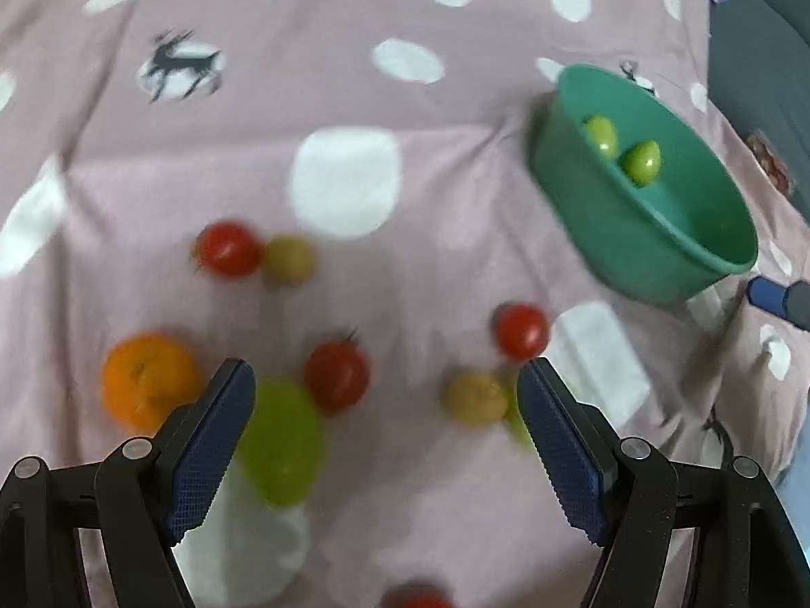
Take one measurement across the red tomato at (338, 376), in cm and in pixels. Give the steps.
Actual size ~ 3.0 cm
Edge pixels: (322, 342), (353, 406)
Size in the image = sqrt((353 - 322)**2 + (406 - 342)**2) = 71 px
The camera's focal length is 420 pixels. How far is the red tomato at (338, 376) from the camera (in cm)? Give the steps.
Distance from the camera = focal length * actual size / size in the image = 420 * 3.0 / 71 = 17.7 cm
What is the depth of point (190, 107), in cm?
25.4
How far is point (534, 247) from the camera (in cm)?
23.9
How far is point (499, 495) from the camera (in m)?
0.17
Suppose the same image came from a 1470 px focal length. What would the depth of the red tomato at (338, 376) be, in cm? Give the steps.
Distance from the camera = focal length * actual size / size in the image = 1470 * 3.0 / 71 = 62.1 cm
